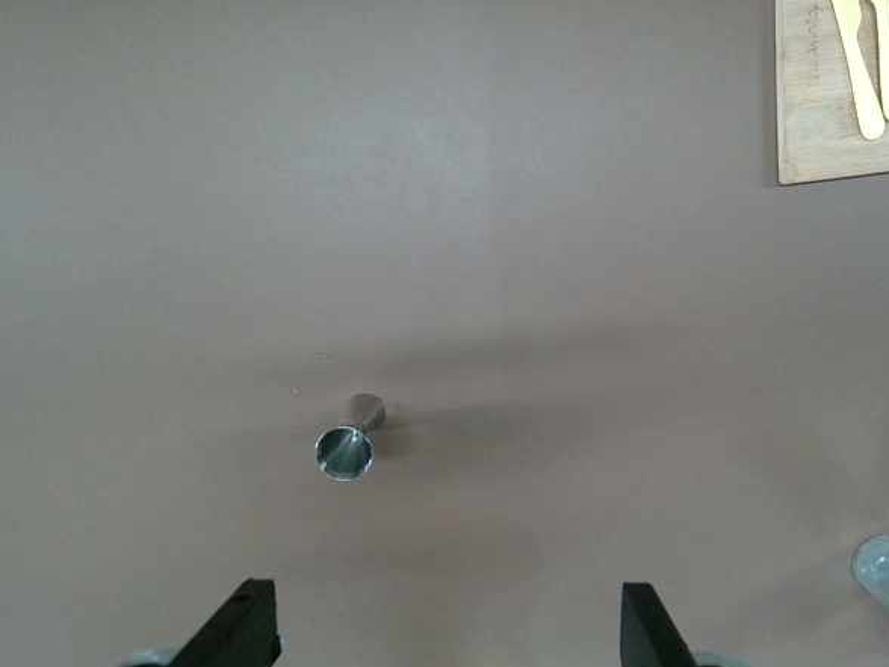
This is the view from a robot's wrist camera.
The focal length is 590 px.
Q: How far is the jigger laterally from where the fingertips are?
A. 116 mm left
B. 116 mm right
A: A
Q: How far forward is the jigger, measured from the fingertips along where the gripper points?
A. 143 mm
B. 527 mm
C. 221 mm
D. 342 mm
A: D
